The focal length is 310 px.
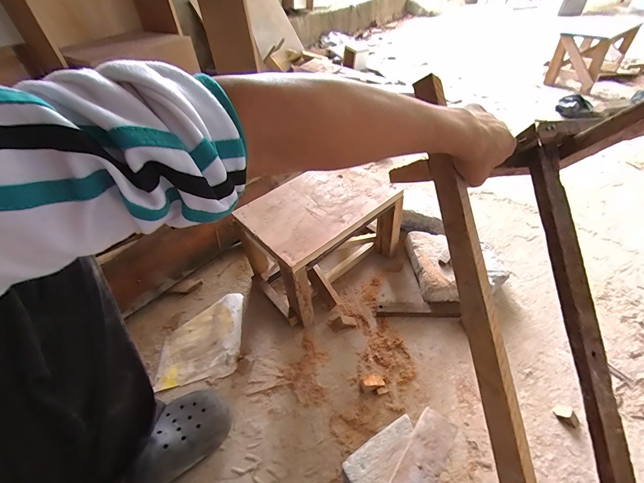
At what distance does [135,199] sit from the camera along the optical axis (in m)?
0.16

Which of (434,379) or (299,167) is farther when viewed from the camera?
(434,379)

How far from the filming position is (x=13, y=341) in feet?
0.87

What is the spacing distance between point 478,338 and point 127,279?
767 mm

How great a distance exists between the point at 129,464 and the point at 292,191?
563 mm

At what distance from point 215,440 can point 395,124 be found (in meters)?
0.56

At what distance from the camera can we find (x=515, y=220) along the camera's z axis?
94.1 cm

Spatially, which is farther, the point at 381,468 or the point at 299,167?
the point at 381,468

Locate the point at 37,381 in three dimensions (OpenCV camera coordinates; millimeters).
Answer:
(-257, 127, 284)

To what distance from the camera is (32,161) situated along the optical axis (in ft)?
0.47

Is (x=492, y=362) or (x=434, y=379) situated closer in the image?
(x=492, y=362)

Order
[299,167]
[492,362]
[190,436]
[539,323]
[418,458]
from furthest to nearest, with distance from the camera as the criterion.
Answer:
[539,323] > [190,436] > [418,458] > [492,362] > [299,167]

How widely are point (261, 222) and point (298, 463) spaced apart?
0.45 metres

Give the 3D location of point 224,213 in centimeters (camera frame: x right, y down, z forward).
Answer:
(-6.2, -1.8, 20.0)

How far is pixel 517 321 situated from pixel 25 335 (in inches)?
32.40

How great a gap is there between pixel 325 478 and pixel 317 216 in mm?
474

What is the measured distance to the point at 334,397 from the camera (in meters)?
0.61

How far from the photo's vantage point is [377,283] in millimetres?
800

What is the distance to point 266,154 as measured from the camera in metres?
0.22

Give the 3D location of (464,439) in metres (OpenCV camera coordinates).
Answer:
(0.250, 0.346, 0.549)

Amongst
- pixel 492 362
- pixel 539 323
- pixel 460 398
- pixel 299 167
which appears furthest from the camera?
pixel 539 323

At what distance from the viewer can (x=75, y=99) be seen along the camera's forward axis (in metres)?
0.15

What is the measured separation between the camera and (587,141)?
0.36 meters
